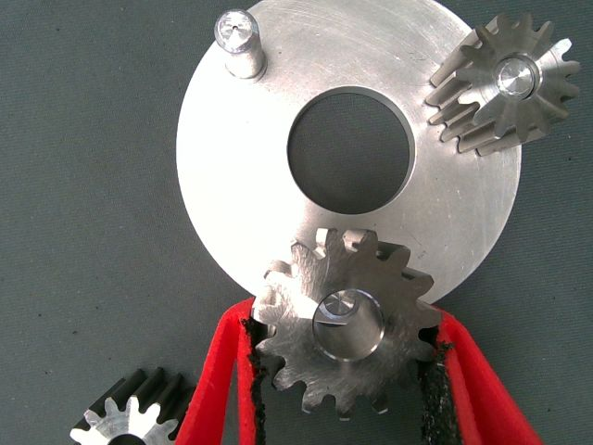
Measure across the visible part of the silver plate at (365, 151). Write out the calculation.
Real size ≈ 13.3 cm
Endpoints: (178, 151), (520, 151)
Size in pixels = 520 − 178 = 342 px
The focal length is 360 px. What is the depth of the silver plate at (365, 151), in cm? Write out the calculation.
Distance = focal length × real size ÷ size in pixels = 360 × 13.3 ÷ 342 = 14.0 cm
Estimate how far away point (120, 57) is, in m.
0.14
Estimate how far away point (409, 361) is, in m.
0.08
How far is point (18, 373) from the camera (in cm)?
14.3
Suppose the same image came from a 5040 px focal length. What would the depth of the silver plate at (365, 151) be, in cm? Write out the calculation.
Distance = focal length × real size ÷ size in pixels = 5040 × 13.3 ÷ 342 = 196.0 cm
